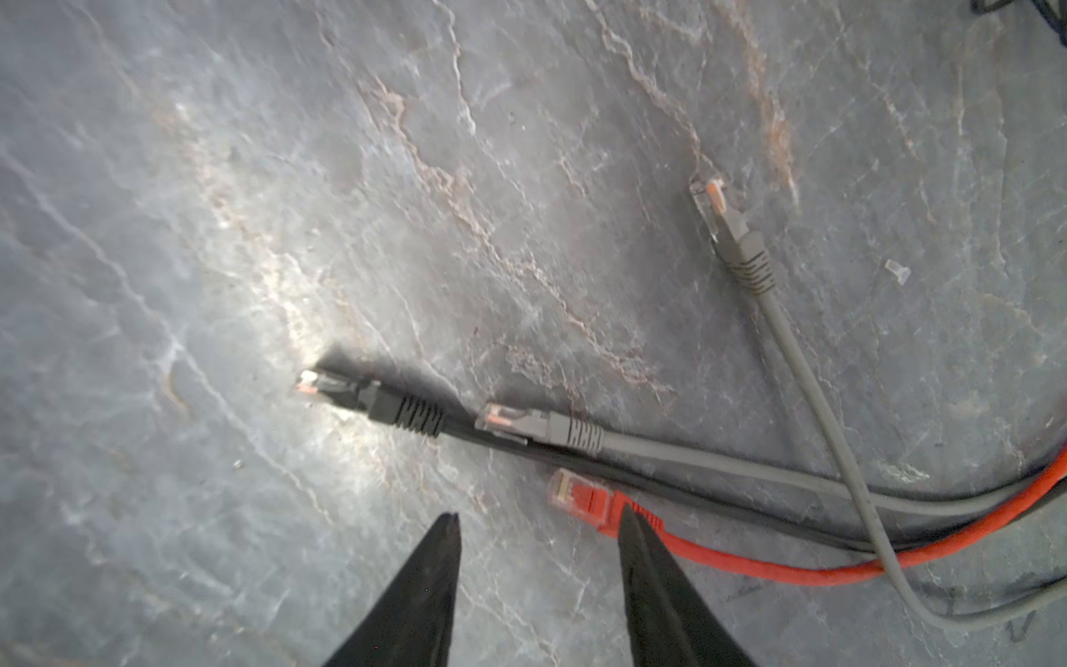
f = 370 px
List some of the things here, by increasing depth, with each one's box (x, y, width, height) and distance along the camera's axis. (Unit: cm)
- black ethernet cable: [297, 369, 770, 185], 11.1 cm
- gray ethernet cable: [476, 402, 556, 115], 12.3 cm
- gray ethernet cable: [690, 178, 377, 454], 12.5 cm
- red ethernet cable: [550, 443, 517, 143], 13.4 cm

